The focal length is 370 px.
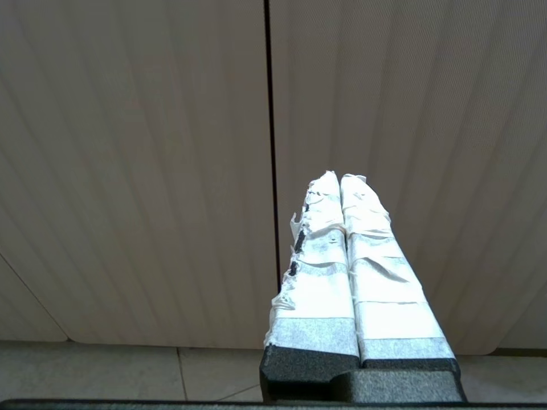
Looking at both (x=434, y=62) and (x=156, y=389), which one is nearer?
(x=434, y=62)

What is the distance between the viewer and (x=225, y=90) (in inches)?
14.12

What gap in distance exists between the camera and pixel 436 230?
463mm

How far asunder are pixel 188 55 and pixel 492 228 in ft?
1.34

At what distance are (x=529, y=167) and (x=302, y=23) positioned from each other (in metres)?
0.29

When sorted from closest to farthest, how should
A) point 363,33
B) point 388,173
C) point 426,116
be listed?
point 363,33 → point 426,116 → point 388,173

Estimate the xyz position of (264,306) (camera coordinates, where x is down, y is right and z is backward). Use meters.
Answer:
(0.166, -0.014, -0.606)

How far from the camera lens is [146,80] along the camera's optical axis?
35.9cm

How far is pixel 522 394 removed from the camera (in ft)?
2.17

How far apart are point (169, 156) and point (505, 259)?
46.3 cm

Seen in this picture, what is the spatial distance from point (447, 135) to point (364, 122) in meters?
0.09

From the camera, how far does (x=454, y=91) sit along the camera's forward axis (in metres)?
0.34

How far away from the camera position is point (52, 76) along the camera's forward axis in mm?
365

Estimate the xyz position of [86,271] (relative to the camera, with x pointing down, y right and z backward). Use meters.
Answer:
(0.097, -0.271, -0.567)

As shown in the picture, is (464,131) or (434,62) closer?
(434,62)

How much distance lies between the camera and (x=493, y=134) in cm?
36.5

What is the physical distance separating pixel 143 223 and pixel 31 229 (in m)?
0.15

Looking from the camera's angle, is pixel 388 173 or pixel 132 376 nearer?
pixel 388 173

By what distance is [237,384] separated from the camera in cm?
70.1

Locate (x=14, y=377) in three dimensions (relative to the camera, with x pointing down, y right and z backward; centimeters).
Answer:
(32.4, -48.3, -73.8)

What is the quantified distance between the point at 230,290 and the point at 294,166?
10.06 inches

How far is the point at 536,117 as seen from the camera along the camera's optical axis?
1.143ft

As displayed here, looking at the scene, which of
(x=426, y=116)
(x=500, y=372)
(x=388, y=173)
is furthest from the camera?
(x=500, y=372)
